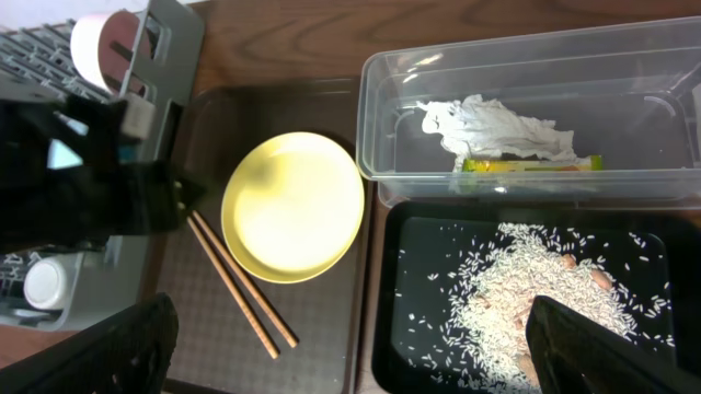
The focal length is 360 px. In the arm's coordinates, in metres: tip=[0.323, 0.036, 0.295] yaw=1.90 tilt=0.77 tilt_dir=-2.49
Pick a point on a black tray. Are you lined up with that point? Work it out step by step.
Black tray: pixel (414, 236)
Where the gripper would land, going straight down: (431, 310)
Error right in the image: about -0.014 m
Error up in the image: about 0.078 m
Image right, in the arm's axes = (cos(yaw), sin(yaw)) = (cos(1.90), sin(1.90)) = (-0.323, 0.946)
Image up, in the arm's axes = (-sin(yaw), cos(yaw)) = (-0.946, -0.323)
Move = error right * image right + error up * image up = -0.014 * (-0.323, 0.946) + 0.078 * (-0.946, -0.323) = (-0.069, -0.038) m
New position = tip + move = (0.323, 0.036) + (-0.069, -0.038) = (0.254, -0.002) m
Distance to move = sqrt((-0.069)^2 + (-0.038)^2) = 0.079 m
Lined up (within 0.02 m)? 0.079 >= 0.02, so no
